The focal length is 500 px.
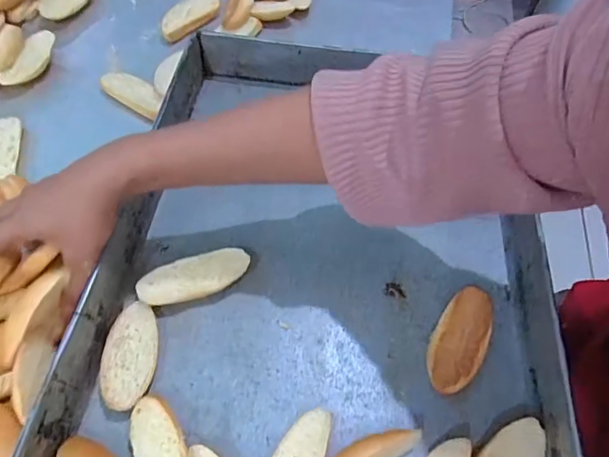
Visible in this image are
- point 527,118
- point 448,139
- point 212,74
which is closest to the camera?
point 527,118

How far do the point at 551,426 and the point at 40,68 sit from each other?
0.626 metres

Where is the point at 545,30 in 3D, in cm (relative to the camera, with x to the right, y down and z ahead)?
(13.9, -11.4, 27.9)

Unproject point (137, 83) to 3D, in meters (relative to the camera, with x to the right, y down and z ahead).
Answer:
(-0.199, -0.173, 0.575)

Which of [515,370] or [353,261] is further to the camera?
[353,261]

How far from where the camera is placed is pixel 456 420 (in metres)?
0.412

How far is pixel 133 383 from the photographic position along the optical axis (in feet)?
1.308

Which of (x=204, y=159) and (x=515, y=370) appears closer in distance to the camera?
(x=204, y=159)

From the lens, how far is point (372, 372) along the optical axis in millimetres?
429

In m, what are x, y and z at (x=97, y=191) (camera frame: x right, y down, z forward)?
(-0.150, -0.028, 0.356)

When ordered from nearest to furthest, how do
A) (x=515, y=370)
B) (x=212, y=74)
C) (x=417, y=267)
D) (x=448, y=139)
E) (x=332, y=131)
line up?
(x=448, y=139)
(x=332, y=131)
(x=515, y=370)
(x=417, y=267)
(x=212, y=74)

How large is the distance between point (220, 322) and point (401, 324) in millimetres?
161

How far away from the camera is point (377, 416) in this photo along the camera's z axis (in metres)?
0.413

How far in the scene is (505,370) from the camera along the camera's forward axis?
0.435m

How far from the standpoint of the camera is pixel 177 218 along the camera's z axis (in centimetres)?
48.8

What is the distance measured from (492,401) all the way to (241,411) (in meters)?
0.208

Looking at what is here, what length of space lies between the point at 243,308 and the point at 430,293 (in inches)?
6.77

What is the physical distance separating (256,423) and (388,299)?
157 millimetres

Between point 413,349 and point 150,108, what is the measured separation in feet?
1.246

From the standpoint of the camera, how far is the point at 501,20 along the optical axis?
1.636 m

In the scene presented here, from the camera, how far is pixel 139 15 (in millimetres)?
668

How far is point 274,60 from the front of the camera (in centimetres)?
56.7

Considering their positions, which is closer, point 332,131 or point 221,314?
point 332,131
